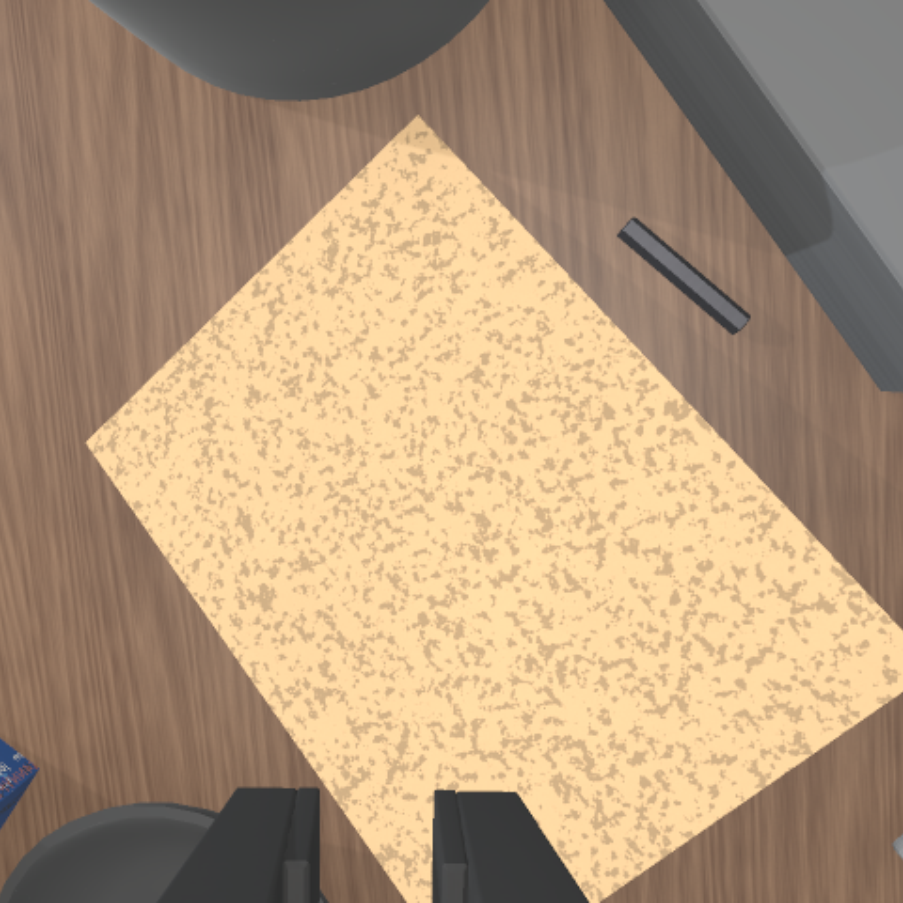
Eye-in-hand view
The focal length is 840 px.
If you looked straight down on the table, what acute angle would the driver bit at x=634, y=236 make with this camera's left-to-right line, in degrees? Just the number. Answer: 42
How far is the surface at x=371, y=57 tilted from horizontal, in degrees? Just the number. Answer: 88
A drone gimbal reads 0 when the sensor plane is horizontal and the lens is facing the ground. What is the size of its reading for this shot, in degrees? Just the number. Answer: 8
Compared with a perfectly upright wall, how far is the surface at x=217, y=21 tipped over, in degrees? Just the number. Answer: 1
